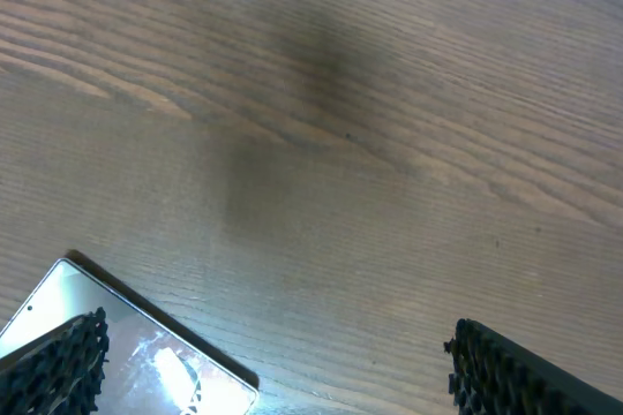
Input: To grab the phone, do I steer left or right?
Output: left
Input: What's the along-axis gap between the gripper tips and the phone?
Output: 10.2 centimetres
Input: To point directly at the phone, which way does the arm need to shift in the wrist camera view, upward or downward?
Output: down
